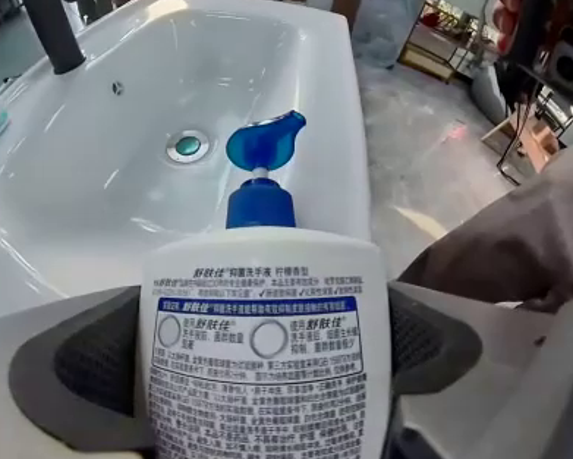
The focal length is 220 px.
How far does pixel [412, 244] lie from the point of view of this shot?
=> Roughly 1028 mm
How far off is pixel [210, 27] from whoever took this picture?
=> Roughly 254 mm
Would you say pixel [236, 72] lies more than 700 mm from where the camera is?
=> No
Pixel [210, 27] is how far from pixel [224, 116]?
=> Roughly 168 mm
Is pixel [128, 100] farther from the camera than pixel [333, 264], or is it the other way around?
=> Pixel [128, 100]
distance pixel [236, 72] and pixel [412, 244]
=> Roughly 1056 mm
